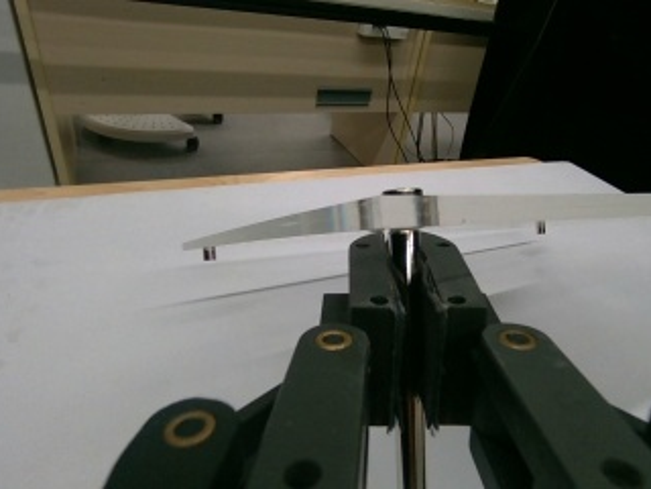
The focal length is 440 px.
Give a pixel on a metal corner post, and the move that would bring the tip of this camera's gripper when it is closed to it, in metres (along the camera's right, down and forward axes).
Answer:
(407, 245), offset (0.001, -0.007, -0.015)

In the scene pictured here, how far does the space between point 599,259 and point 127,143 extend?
5.917ft

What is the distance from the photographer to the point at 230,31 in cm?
128.3

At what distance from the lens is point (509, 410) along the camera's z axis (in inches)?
2.38

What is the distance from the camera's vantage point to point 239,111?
4.714 feet

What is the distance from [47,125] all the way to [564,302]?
1.342m

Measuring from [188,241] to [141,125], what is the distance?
156.1 centimetres

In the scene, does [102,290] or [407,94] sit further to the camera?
[407,94]

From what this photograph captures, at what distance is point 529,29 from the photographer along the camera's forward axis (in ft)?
4.137

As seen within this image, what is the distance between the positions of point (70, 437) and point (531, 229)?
42.5 cm

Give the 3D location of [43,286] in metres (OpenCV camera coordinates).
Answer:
(-0.187, 0.028, 0.305)

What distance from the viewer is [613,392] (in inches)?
10.97

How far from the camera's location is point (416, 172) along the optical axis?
527 mm

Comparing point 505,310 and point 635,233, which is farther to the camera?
point 635,233

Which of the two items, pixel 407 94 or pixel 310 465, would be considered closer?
pixel 310 465

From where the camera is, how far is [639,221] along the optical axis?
498 millimetres

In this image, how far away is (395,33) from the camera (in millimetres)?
1456

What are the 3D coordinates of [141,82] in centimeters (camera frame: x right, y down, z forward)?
(-51.7, -45.7, 127.8)
